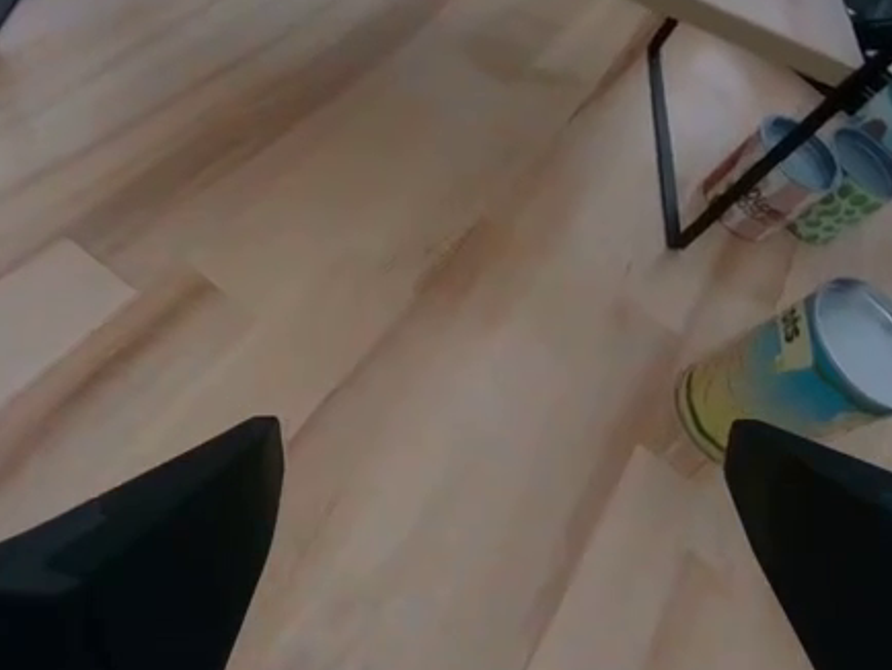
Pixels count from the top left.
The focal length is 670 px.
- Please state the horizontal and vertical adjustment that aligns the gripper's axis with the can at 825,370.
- 15.1 centimeters right and 5.8 centimeters down.
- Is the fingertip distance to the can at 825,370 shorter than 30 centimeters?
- Yes.
